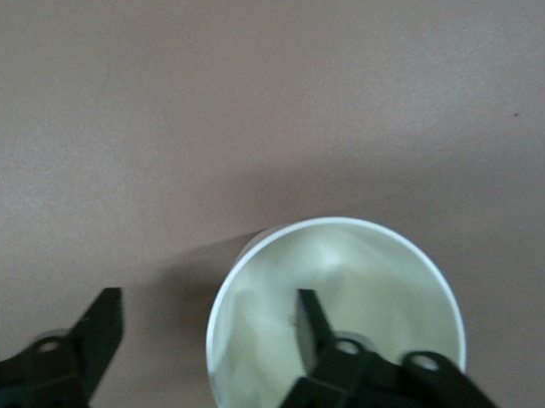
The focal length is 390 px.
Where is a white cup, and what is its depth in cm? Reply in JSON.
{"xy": [382, 292], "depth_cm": 16.5}
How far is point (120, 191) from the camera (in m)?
0.194
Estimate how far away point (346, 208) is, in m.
0.196
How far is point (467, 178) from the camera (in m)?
0.198
